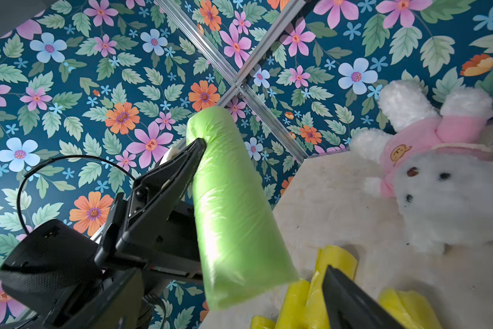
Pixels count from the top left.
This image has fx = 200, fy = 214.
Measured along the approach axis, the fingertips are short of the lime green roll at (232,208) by 26 mm.
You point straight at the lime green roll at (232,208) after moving 2 mm left and 20 mm up.
